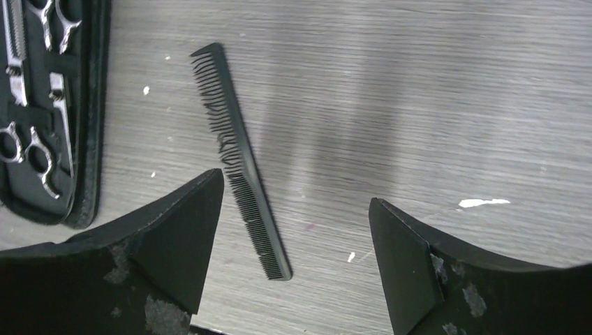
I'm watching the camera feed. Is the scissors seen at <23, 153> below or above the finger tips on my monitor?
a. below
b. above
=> b
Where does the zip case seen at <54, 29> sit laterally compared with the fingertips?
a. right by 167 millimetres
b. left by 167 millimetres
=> b
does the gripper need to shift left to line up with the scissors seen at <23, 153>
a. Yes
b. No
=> a
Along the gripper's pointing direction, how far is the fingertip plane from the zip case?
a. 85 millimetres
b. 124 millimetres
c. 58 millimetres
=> b
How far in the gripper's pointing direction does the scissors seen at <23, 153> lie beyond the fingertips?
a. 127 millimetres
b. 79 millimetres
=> b
